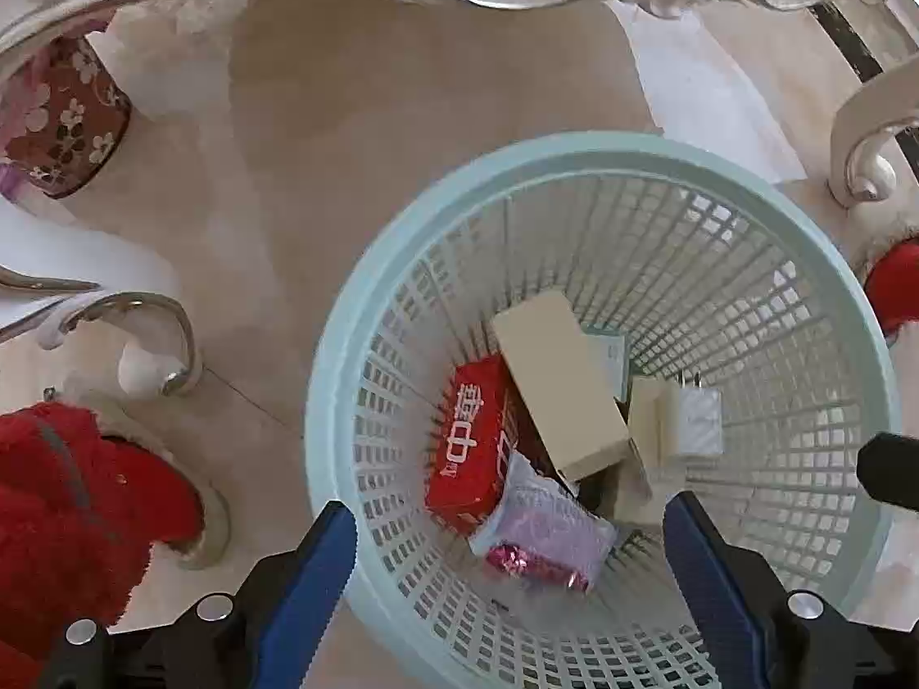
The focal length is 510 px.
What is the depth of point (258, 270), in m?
0.41
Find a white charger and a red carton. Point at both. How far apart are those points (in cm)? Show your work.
White charger: at (690, 413), depth ≈ 30.4 cm
Red carton: at (468, 450), depth ≈ 27.3 cm
Gap across the image ≈ 13.8 cm
Depth gap = 30.4 − 27.3 = 3.1 cm
Straight-line distance = √(gap across the image² + depth gap²) = √(13.8² + 3.1²) = 14.1 cm
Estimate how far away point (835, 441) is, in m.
0.21
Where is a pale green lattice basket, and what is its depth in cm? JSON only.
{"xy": [337, 375], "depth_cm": 16.7}
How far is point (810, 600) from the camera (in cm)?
6.8
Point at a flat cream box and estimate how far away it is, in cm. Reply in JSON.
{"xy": [560, 391], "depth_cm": 27.0}
